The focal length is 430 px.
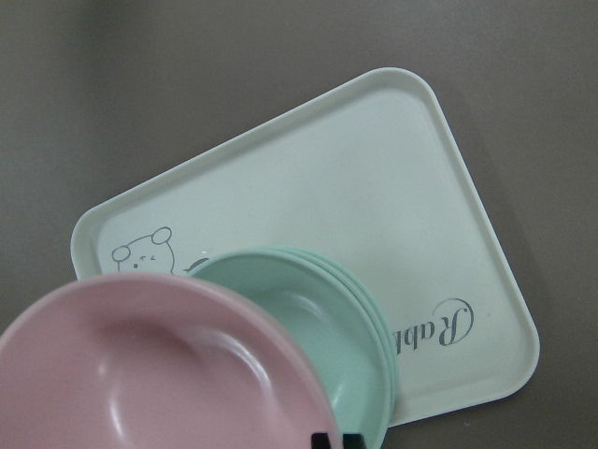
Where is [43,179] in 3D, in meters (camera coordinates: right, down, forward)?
(-0.227, -0.039, 0.382)

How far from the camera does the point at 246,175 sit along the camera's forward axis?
323 millimetres

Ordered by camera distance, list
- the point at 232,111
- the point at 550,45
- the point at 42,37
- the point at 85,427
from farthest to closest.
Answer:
1. the point at 42,37
2. the point at 232,111
3. the point at 550,45
4. the point at 85,427

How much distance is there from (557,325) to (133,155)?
32.9cm

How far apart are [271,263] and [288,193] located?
6.5 cm

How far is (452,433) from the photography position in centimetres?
27.7

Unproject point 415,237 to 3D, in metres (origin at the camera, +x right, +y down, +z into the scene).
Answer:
(0.076, 0.009, 0.286)

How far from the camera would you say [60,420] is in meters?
0.188

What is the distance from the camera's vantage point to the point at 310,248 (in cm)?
30.7

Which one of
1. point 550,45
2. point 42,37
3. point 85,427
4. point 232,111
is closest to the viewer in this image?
point 85,427

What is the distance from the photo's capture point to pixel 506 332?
0.268 meters

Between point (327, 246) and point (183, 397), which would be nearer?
point (183, 397)

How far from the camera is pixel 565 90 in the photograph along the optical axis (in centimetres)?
26.3

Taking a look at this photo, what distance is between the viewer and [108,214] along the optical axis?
357 millimetres

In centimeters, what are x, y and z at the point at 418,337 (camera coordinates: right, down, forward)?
(7.7, 7.5, 28.4)

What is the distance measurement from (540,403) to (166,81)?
34.8 centimetres

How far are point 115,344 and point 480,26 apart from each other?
0.283m

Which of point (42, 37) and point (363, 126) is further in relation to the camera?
point (42, 37)

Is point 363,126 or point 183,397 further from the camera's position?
point 363,126

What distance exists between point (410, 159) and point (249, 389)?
7.02 inches

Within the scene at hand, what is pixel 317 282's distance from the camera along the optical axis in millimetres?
272

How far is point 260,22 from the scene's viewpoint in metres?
0.323

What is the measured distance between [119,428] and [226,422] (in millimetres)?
49
